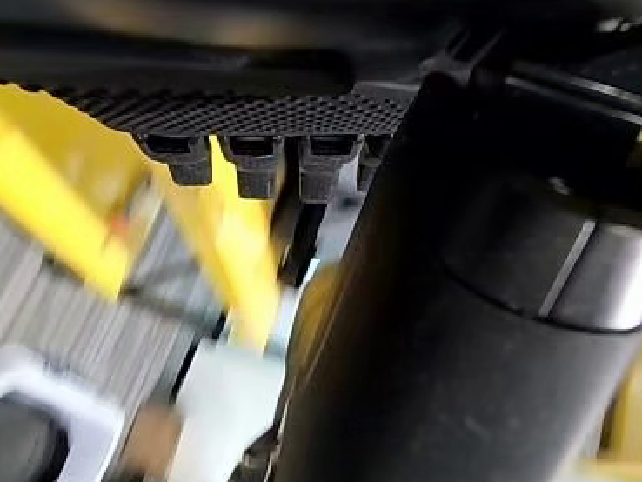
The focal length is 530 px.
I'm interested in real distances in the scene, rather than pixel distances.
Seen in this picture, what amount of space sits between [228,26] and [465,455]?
0.067 metres

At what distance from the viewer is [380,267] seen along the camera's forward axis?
0.073m

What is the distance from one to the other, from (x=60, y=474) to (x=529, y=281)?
90.6 cm

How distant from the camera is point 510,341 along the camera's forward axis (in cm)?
7.0

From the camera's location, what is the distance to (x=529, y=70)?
59 millimetres

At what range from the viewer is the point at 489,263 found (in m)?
0.066

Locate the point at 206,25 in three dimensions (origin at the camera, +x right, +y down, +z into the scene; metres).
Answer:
(-0.013, -0.025, 0.060)

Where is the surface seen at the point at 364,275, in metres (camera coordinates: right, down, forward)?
(0.006, 0.005, 0.075)

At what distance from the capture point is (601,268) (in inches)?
2.46

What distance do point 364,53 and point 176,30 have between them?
0.023 metres

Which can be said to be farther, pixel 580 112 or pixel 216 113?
pixel 216 113

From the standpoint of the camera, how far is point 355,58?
6.5 centimetres

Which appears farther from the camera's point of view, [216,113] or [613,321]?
[216,113]

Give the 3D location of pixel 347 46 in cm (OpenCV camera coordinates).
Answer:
(0.3, -2.3, 6.3)

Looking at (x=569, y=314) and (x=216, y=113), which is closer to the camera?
(x=569, y=314)

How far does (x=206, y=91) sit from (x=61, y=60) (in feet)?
0.066

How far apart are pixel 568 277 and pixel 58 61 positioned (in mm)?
69

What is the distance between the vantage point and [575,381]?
71 mm

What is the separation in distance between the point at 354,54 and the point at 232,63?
0.016 m

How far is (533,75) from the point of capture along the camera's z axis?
0.059 m

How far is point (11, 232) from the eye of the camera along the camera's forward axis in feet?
3.728
